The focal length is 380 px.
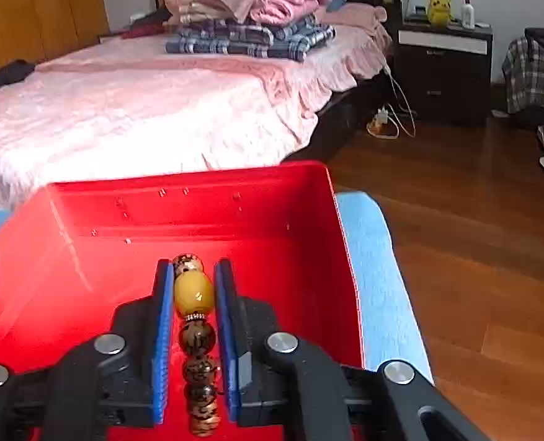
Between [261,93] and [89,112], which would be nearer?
[89,112]

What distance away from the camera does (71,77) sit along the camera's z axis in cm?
126.3

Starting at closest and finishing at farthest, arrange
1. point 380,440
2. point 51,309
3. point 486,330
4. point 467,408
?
point 380,440 < point 51,309 < point 467,408 < point 486,330

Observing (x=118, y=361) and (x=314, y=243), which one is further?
(x=314, y=243)

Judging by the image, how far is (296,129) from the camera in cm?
113.0

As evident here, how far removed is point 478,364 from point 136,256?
2.547ft

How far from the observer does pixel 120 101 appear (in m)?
0.88

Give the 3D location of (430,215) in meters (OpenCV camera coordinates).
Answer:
(0.522, -0.002, 1.173)

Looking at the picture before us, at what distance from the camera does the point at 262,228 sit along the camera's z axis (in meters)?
0.32

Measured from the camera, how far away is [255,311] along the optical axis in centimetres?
9.2

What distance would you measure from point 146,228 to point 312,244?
14.5 cm

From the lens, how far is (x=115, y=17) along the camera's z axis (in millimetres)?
3044

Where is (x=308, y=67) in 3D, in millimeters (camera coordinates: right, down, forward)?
(137, -505, 1209)

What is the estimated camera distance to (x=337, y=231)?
0.23 meters

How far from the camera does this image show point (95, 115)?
79.9 centimetres

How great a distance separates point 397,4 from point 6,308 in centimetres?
220.6

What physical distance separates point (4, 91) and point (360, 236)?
1643 millimetres

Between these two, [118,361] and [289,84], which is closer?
[118,361]

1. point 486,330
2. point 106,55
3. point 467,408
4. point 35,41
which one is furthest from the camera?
point 35,41

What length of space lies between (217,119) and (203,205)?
0.63 m

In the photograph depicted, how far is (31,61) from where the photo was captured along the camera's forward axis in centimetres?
260.7

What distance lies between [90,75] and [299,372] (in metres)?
1.49

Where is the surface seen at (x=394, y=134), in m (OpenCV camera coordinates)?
(0.578, -0.374, 1.669)
